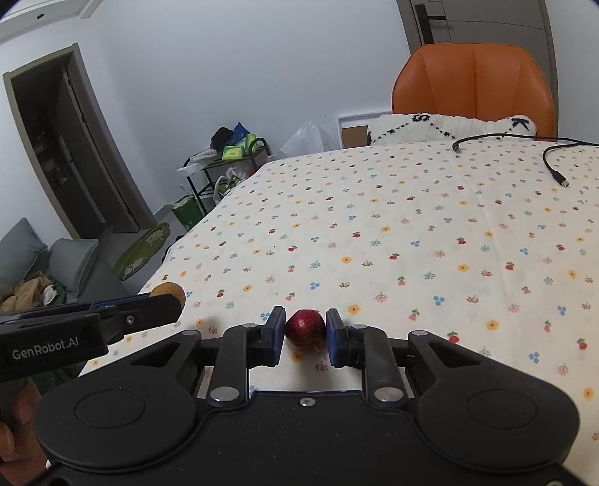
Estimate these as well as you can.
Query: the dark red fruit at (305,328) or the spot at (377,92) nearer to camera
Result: the dark red fruit at (305,328)
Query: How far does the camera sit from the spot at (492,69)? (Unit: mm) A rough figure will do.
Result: around 525 millimetres
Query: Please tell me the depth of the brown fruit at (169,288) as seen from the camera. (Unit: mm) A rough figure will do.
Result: around 168 millimetres
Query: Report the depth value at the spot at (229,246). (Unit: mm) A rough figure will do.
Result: around 284 millimetres
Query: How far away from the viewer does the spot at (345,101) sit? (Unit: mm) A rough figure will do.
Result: around 1465 millimetres
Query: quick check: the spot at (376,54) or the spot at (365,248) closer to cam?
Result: the spot at (365,248)
